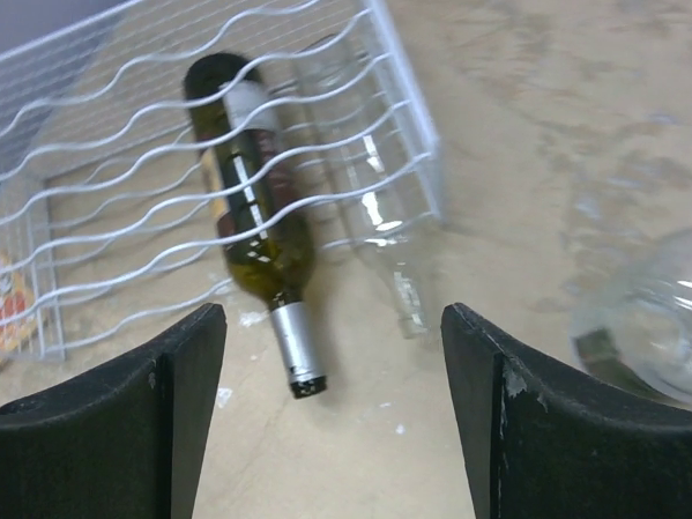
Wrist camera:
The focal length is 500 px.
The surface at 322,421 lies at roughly 0.403 metres from the camera.
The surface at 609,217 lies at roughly 0.409 metres from the camera.
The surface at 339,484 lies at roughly 0.388 metres from the camera.
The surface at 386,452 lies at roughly 0.388 metres from the camera.
